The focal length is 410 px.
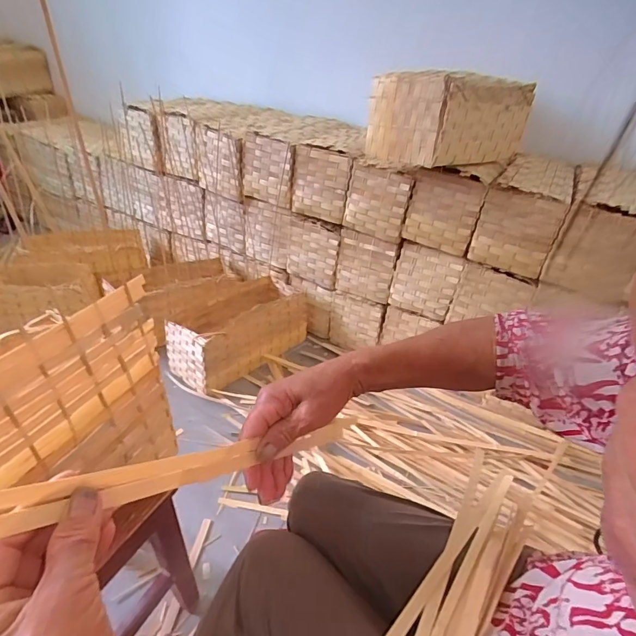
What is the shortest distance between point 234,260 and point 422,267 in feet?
2.276

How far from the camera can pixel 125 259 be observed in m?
1.516

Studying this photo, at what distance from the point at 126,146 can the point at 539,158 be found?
1386mm

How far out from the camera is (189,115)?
4.420 feet

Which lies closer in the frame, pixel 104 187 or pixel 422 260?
pixel 422 260

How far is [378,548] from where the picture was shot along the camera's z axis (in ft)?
1.457

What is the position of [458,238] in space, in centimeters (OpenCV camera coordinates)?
(37.1, -21.0, 109.8)

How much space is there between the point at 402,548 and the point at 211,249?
131.2 cm

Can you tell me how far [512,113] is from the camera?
1036 millimetres

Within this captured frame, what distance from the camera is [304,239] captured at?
1.330 m

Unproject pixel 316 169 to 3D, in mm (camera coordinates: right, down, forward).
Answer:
(-5, -428, 1191)

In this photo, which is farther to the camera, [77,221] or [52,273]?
[77,221]

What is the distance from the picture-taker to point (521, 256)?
1.035 meters

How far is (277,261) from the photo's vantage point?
1433 millimetres

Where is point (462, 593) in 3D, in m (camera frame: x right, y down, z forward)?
(0.141, 0.269, 0.405)

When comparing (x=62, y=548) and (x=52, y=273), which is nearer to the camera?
(x=62, y=548)

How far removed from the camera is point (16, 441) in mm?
361

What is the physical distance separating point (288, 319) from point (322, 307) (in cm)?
15.3

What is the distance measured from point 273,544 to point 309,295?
101.9cm

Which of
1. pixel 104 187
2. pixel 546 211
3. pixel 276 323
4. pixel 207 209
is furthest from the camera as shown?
pixel 104 187

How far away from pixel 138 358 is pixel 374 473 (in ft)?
2.473

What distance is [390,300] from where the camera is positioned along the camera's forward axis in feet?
4.209

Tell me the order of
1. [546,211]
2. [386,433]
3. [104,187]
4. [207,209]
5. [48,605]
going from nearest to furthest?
[48,605]
[546,211]
[386,433]
[207,209]
[104,187]
